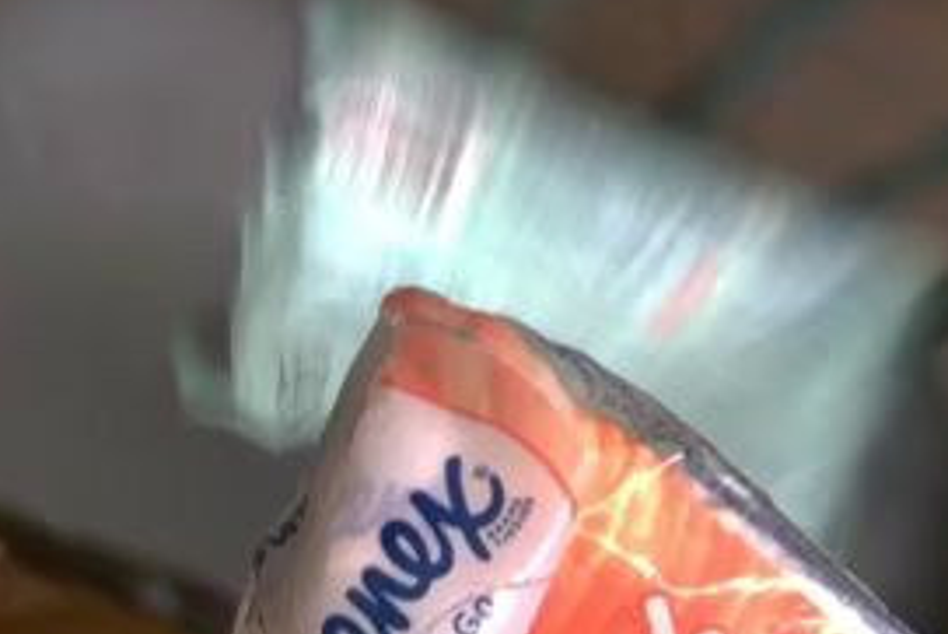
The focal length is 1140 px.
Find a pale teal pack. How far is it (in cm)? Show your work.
Location: (470, 187)
Edges: (263, 195), (872, 423)
Apparent size = √((872 - 263)² + (423 - 195)²) = 650 px
Real size ≈ 14.5 cm
Distance = focal length × real size / apparent size = 1140 × 14.5 / 650 = 25.4 cm
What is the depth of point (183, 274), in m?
0.250
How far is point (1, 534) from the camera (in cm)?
23.9
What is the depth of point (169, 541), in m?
0.242
